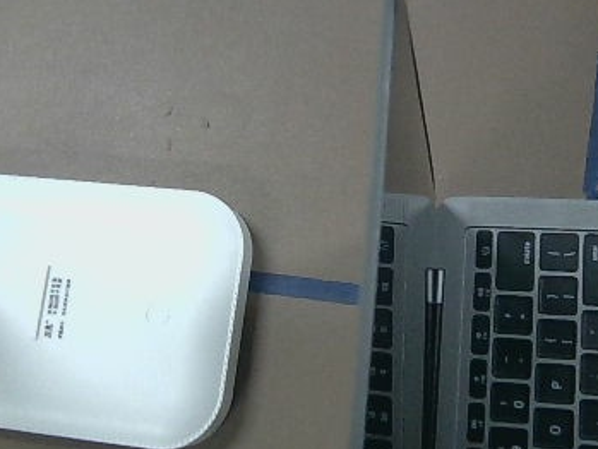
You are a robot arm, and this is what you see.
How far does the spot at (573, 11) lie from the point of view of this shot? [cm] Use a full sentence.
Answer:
The distance from the camera to the spot at (573, 11) is 37cm.
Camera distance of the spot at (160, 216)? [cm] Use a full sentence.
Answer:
As far as I can tell, the spot at (160, 216) is 37cm from the camera.
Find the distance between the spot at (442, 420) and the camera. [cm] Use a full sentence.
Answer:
The distance between the camera and the spot at (442, 420) comes out to 34cm.
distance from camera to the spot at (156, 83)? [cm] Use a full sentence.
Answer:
As far as I can tell, the spot at (156, 83) is 41cm from the camera.
